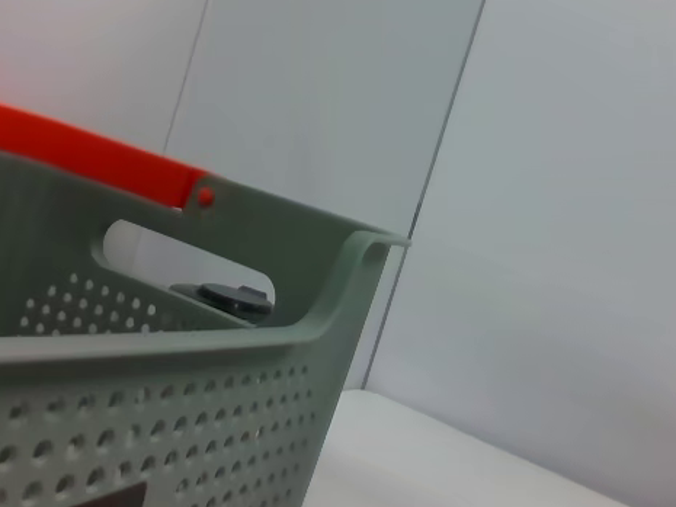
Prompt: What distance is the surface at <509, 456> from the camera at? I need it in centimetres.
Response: Roughly 83.3 centimetres from the viewpoint.

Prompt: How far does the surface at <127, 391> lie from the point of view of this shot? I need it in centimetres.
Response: 22.8 centimetres from the camera.

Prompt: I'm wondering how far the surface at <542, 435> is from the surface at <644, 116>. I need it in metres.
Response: Somewhere around 0.315 metres.

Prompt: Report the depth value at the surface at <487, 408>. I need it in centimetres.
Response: I'd estimate 87.6 centimetres.

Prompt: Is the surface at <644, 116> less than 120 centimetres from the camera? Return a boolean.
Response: True

